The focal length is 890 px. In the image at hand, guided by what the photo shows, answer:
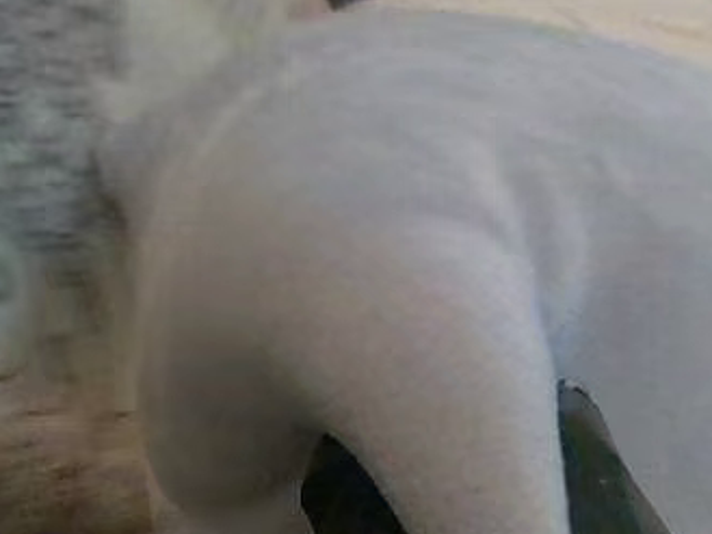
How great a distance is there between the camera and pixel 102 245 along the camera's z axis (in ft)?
0.974

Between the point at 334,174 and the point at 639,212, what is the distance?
0.143 feet

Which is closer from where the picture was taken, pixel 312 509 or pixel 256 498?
pixel 312 509

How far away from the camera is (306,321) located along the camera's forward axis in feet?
0.255

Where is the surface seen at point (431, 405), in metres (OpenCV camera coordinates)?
(0.006, 0.010, 0.065)

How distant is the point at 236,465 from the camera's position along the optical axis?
0.104 meters

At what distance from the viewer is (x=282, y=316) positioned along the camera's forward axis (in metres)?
0.082

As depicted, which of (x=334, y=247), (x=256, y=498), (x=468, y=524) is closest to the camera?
(x=468, y=524)

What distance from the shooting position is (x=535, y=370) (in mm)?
68

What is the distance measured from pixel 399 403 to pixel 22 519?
163 millimetres

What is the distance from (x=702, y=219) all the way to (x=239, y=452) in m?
0.070

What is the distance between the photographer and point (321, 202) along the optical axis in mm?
95

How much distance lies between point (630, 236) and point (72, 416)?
0.561 feet

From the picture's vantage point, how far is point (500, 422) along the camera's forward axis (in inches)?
2.50

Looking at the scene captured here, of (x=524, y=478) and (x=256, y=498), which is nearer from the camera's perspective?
(x=524, y=478)

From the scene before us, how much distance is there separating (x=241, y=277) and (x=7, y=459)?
0.443 ft

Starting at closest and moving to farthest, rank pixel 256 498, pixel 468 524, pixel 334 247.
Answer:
pixel 468 524, pixel 334 247, pixel 256 498

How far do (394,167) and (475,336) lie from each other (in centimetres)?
3.7

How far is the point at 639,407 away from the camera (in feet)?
0.334

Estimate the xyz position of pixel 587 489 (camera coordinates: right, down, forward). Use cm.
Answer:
(1.7, 1.6, 6.4)

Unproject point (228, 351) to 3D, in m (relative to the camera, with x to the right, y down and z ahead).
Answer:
(-0.013, 0.009, 0.093)

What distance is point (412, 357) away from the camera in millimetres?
67
